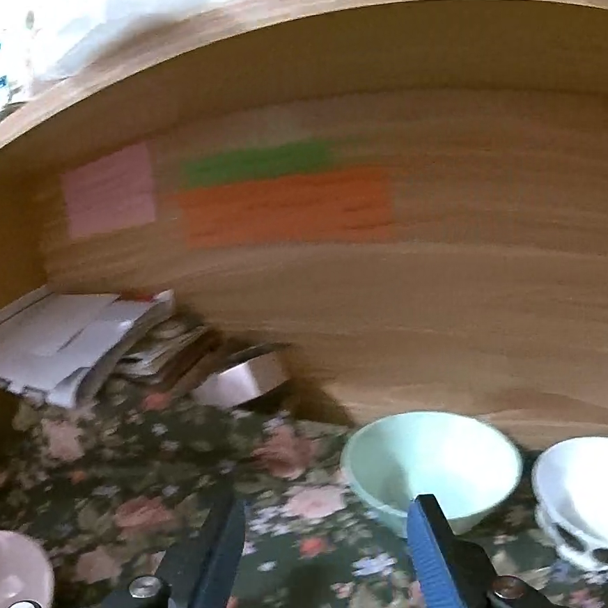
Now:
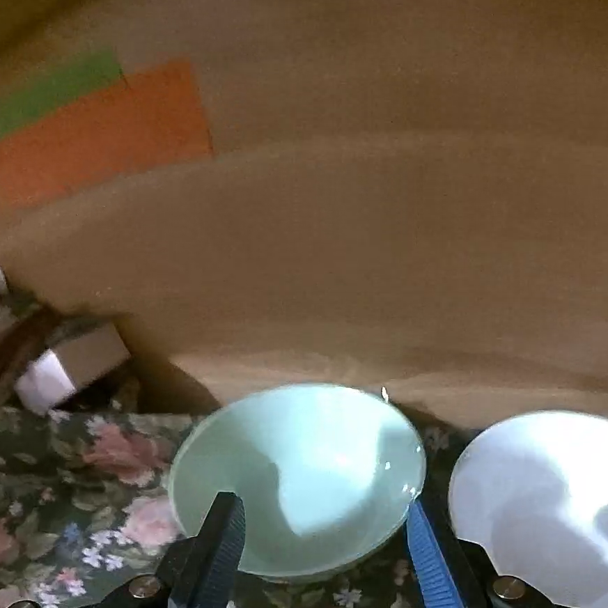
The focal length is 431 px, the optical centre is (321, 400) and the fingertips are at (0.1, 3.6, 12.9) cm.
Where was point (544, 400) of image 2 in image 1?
[590, 430]
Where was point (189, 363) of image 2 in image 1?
[335, 389]
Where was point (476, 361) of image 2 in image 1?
[547, 400]
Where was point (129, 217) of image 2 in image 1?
[311, 272]
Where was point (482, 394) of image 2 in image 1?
[549, 425]
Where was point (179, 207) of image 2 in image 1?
[356, 272]
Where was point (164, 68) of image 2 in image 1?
[362, 171]
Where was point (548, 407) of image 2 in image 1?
[593, 437]
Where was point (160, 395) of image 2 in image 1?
[304, 413]
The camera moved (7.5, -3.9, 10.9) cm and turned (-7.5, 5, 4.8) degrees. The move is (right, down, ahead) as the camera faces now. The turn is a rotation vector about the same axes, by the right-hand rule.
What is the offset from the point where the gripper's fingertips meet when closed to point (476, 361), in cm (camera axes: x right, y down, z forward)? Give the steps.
Same point in image 1: (547, 400)
Lens distortion: noticeable, but triangulation still works here
Without the rotation = (547, 400) rotated by (7.5, -5, -4.8) degrees = (500, 328)
Parallax in y = 328 - 361 = -33 px
Pixels from centre = 328 - 400 = -72 px
Depth = (focal length * move down - pixels from centre * move ahead) / parallax = (431 * (-3.9) - (-72) * 10.9) / (-33) = (-1680.9 - (-784.8)) / (-33) = -896.1 / (-33) = 27.2 cm
Right of the camera: about 10.2 cm
Down from the camera: about -2.6 cm
From the fingertips = (right, down, depth) - fingertips = (10.2, -2.6, 27.2) - (0.1, 3.6, 12.9) = (10.1, -6.2, 14.3) cm
Would the fingertips close on that exact spot? no
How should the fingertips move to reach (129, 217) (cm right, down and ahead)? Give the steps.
Same point in image 1: (311, 272)
Lens distortion: too large to triangulate
Depth: about 24.7 cm
Right of the camera: about -12.7 cm
Down from the camera: about -12.1 cm
From the fingertips = (right, down, depth) - fingertips = (-12.7, -12.1, 24.7) - (0.1, 3.6, 12.9) = (-12.8, -15.7, 11.8) cm
Would the fingertips close on that exact spot? no
